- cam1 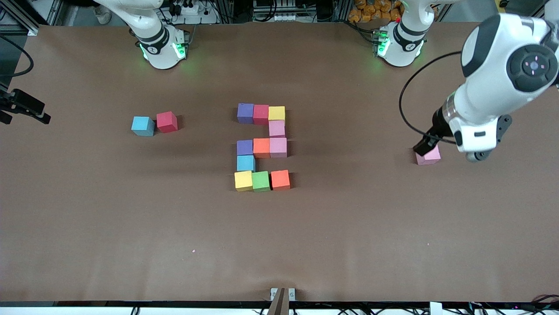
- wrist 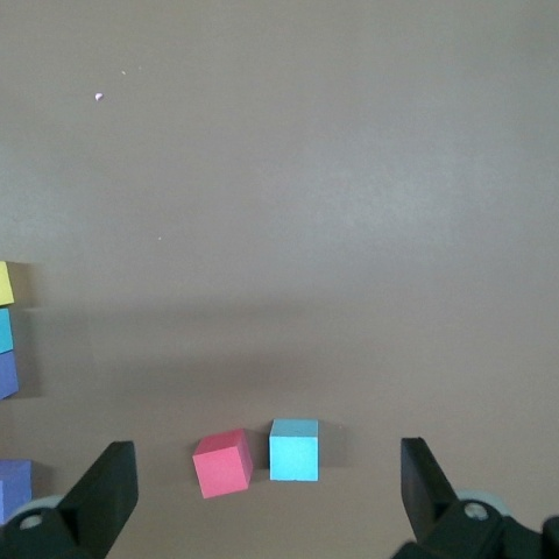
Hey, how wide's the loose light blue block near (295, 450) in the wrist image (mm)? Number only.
62
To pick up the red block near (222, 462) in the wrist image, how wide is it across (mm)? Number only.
74
